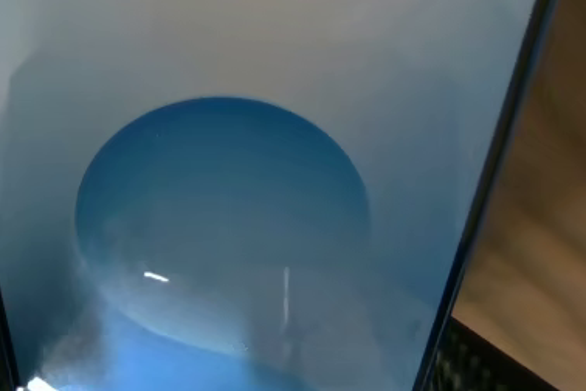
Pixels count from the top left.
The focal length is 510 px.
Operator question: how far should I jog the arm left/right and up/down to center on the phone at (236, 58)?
0.1 in right, 2.2 in up
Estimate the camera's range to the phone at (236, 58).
2.5 in
